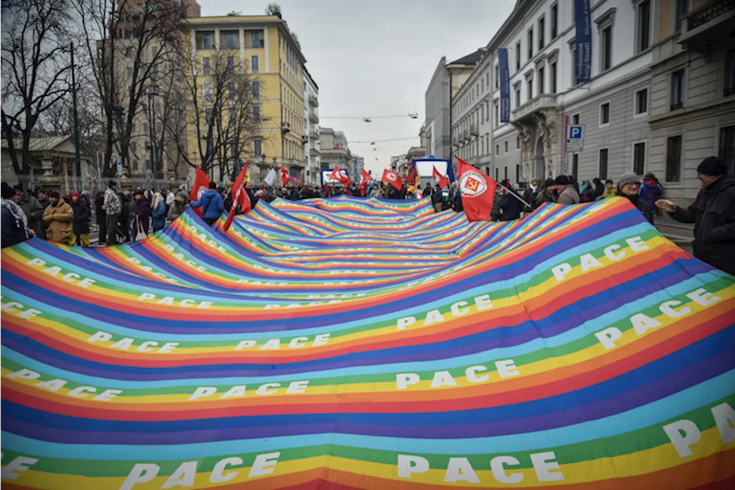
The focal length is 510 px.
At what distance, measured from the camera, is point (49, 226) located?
453 inches

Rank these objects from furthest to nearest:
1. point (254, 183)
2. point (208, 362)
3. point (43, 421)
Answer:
1. point (254, 183)
2. point (208, 362)
3. point (43, 421)

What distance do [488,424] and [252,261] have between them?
5832 mm

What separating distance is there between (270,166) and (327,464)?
6726cm

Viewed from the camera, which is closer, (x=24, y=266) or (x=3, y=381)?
(x=3, y=381)

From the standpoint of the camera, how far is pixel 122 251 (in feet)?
21.5

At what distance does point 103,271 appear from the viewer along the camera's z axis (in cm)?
520

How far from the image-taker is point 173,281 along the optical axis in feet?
19.6

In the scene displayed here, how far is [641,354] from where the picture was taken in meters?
3.24

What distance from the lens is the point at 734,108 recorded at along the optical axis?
1789cm

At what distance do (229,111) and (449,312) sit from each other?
53.9 m

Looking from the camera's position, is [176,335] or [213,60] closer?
[176,335]

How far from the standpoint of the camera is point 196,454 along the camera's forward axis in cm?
291

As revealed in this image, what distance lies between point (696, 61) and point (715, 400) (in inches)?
858

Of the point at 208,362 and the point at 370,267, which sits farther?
the point at 370,267

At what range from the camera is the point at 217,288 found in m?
6.30

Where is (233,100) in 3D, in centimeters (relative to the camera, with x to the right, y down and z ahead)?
(-1216, -1312, 4591)

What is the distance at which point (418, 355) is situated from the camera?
381 cm

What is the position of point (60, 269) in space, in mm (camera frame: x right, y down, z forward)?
(-2950, 237, 4855)

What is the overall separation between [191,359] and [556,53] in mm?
38305

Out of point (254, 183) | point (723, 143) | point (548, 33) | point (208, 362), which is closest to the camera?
point (208, 362)

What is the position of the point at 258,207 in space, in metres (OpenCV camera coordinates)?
(-2.55, -0.89, 11.85)

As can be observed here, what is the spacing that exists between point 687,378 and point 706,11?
2033cm
